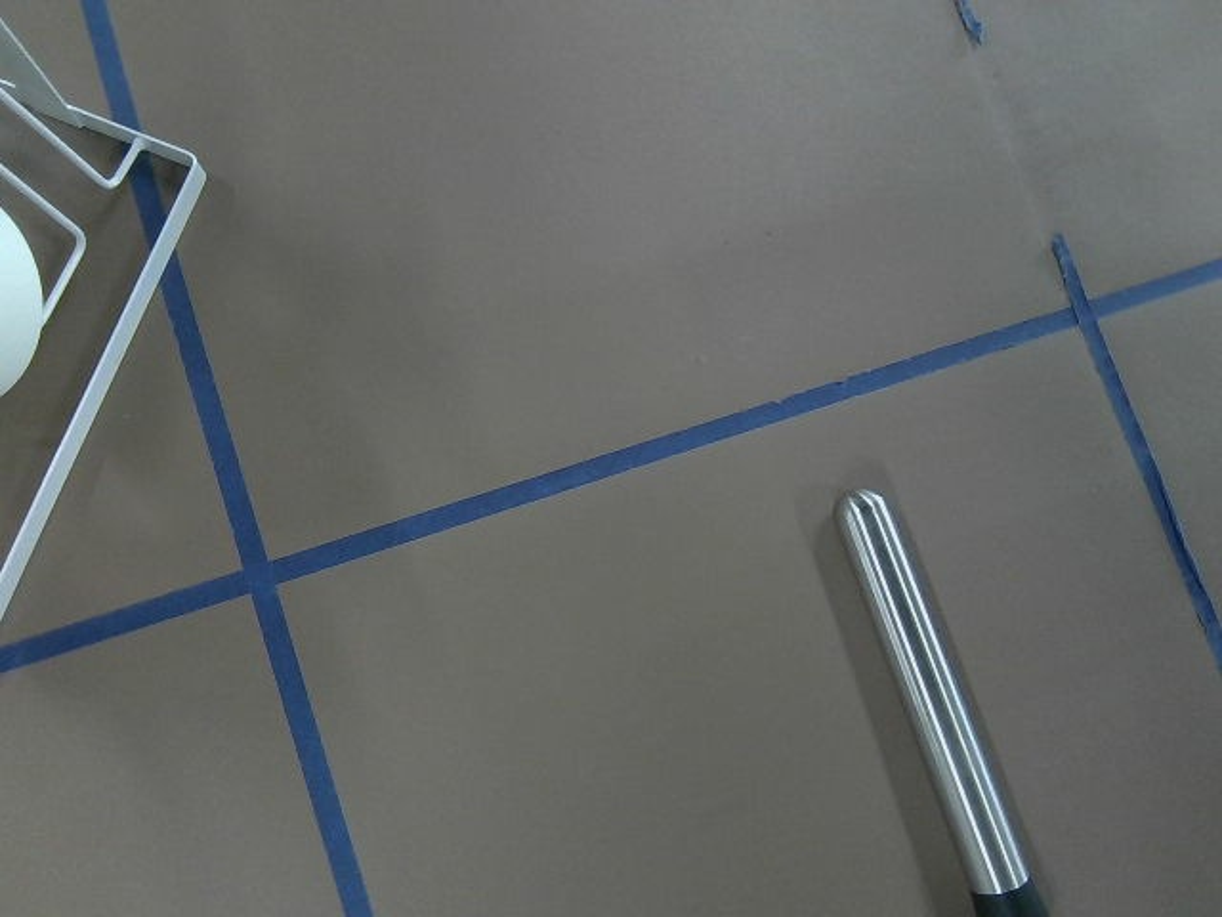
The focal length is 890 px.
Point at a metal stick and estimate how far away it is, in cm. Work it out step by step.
Position in the image: (932, 705)
Edge pixels: (911, 717), (969, 697)
Span in the image = sqrt((969 - 911)^2 + (717 - 697)^2) = 61 px
Actual span ≈ 2.7 cm
Depth = focal length * actual span / span in the image = 890 * 2.7 / 61 = 39.4 cm
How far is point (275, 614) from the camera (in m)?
0.360
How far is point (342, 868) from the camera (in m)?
0.349
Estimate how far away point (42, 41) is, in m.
0.381
